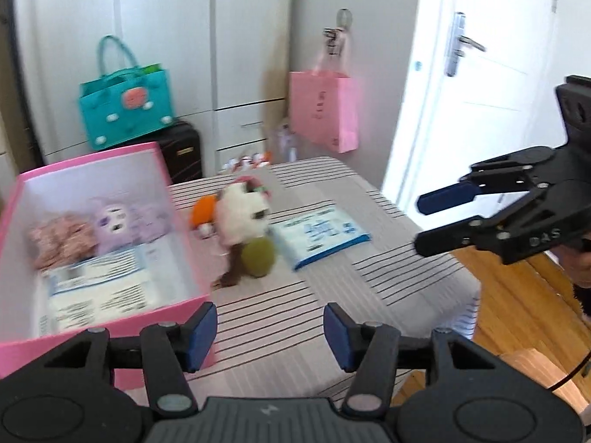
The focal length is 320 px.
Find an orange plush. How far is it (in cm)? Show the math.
Pixel: (204, 208)
Opposite edges: (201, 224), (205, 195)
Apparent size = √((205 - 201)² + (224 - 195)²) = 29 px
Real size ≈ 4.1 cm
Depth = focal length × real size / apparent size = 320 × 4.1 / 29 = 45.2 cm
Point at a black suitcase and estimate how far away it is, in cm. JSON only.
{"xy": [179, 140], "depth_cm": 101.6}
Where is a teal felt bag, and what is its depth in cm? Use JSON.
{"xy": [127, 105], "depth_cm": 86.6}
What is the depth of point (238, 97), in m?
1.271
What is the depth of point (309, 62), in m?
1.168
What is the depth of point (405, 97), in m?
0.825
